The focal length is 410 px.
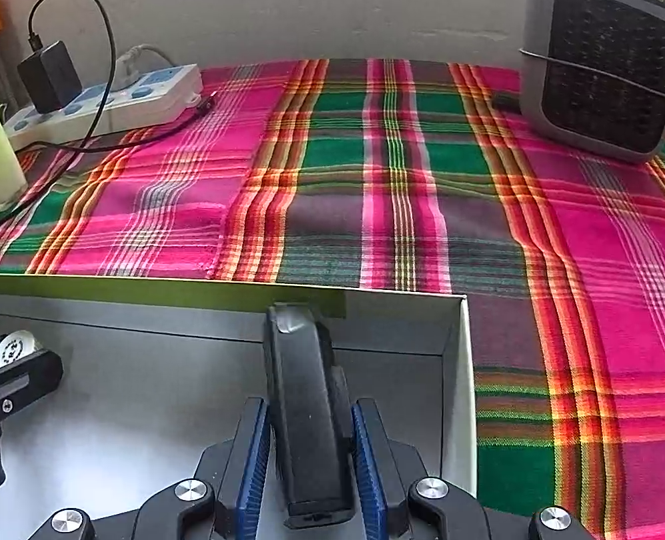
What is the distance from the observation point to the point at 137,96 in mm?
291

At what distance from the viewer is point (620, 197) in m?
0.21

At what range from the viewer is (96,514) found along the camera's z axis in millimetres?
109

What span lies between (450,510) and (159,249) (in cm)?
18.0

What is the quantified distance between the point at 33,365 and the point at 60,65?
330 millimetres

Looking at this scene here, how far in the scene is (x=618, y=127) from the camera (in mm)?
215

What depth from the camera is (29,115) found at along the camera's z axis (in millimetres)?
336

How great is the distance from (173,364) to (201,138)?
0.610 ft

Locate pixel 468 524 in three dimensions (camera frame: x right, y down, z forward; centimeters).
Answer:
(2.6, 4.6, 6.2)

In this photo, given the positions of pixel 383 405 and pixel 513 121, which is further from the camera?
pixel 513 121

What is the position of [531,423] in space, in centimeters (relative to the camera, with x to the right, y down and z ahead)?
(7.2, 5.3, 12.7)

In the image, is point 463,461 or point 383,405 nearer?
point 463,461

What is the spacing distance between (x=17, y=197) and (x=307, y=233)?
0.26 metres

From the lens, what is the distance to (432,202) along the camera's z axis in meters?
0.21

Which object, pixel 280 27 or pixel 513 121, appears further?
pixel 280 27

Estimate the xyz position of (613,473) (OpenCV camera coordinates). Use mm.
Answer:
(103, 69, 109)

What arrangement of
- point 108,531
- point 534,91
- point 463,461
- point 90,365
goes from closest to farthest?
point 108,531 → point 463,461 → point 90,365 → point 534,91

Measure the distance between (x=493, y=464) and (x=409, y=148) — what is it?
0.617ft

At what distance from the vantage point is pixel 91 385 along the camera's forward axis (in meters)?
0.14

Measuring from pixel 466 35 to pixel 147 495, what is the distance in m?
0.50

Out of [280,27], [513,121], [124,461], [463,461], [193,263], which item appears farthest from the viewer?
[280,27]

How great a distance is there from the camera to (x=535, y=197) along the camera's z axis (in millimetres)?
208

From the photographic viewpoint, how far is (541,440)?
0.12 meters
